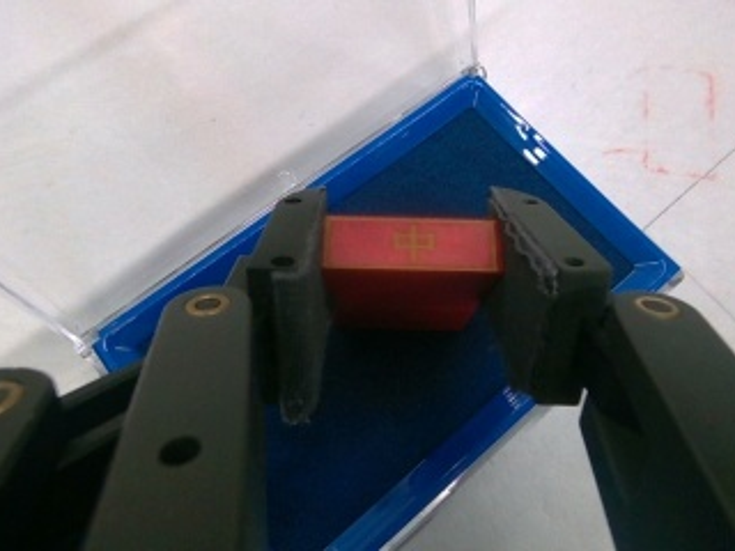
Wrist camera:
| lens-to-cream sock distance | Not in this picture. |
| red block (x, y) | (407, 269) |
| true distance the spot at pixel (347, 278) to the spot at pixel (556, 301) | 40 mm. |
